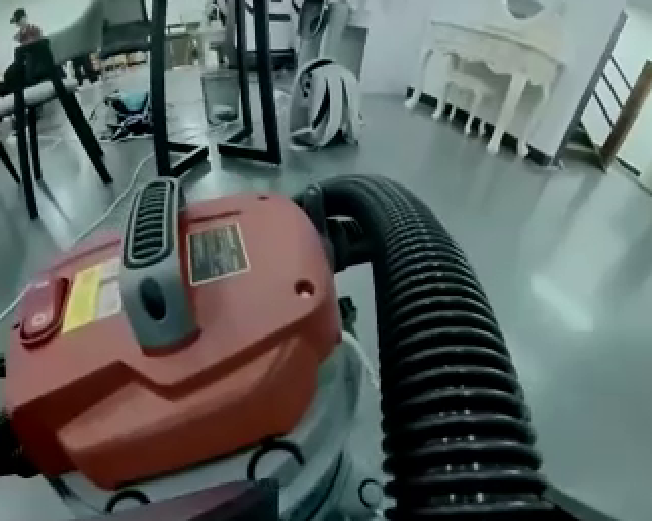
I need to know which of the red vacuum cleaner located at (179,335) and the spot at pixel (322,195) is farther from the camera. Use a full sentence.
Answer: From the camera's viewpoint, the farther of the red vacuum cleaner located at (179,335) and the spot at pixel (322,195) is the spot at pixel (322,195).
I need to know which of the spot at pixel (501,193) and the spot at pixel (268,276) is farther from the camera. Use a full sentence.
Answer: From the camera's viewpoint, the farther of the spot at pixel (501,193) and the spot at pixel (268,276) is the spot at pixel (501,193).
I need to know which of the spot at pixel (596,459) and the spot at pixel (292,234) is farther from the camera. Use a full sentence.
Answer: From the camera's viewpoint, the farther of the spot at pixel (596,459) and the spot at pixel (292,234) is the spot at pixel (596,459).
